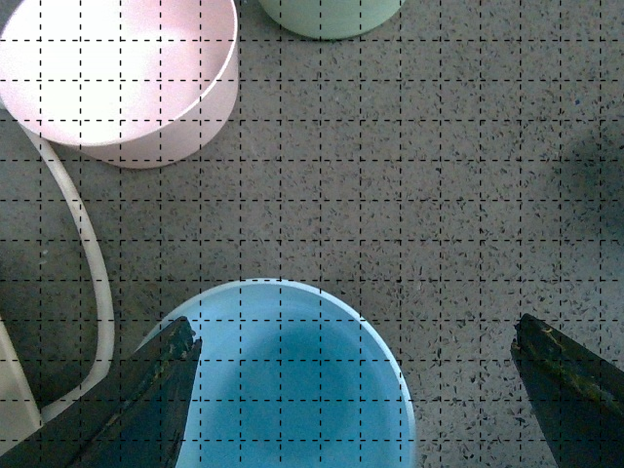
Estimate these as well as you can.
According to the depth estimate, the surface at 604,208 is 19.1 centimetres from the camera.
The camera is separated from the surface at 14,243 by 21.0 centimetres.
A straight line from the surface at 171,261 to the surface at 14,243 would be 9.1 centimetres long.
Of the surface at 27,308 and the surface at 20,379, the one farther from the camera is the surface at 27,308.
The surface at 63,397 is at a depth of 17.4 centimetres.
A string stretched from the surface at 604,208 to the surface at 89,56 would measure 29.4 centimetres.
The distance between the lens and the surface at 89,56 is 22.8 centimetres.
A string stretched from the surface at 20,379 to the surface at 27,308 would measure 4.9 centimetres.
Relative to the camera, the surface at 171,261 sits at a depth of 19.9 centimetres.
